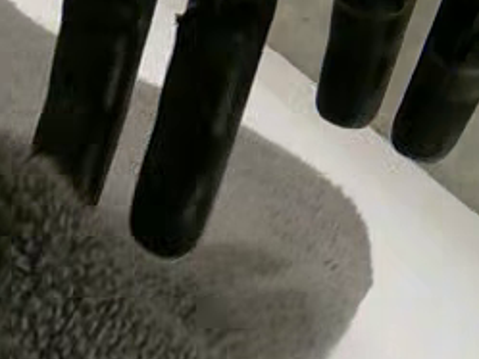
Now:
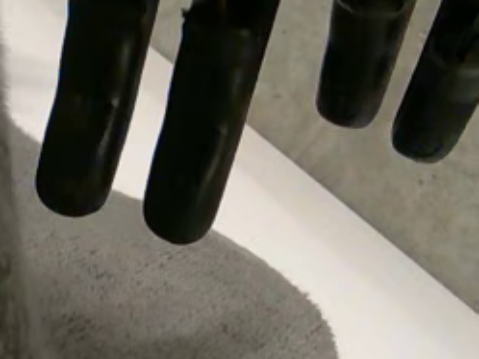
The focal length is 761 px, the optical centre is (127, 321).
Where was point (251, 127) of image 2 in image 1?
[277, 53]
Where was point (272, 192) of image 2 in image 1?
[300, 116]
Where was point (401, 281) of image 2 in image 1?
[431, 205]
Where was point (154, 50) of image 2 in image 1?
out of view
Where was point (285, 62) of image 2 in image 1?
out of view
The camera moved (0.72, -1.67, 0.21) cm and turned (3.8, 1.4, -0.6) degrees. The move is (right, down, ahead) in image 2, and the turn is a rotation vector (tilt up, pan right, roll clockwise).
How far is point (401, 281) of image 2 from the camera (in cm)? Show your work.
Match in image 1: (431, 205)
Lens distortion: small
With the camera's turn undone = (431, 205) rotated by (-3.8, -1.4, 0.6) degrees = (408, 260)
Shift in y = 260 - 281 = -21 px
Pixels from centre = 260 - 321 = -61 px
Depth = (focal length × move down - pixels from centre × move ahead) / shift = (761 × (-1.67) - (-61) × 0.21) / (-21) = (-1270.87 - (-12.81)) / (-21) = -1258.06 / (-21) = 59.9 cm
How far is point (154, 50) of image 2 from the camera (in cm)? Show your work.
Match in image 1: out of view, so can't triangulate
Estimated depth ≈ 78.0 cm
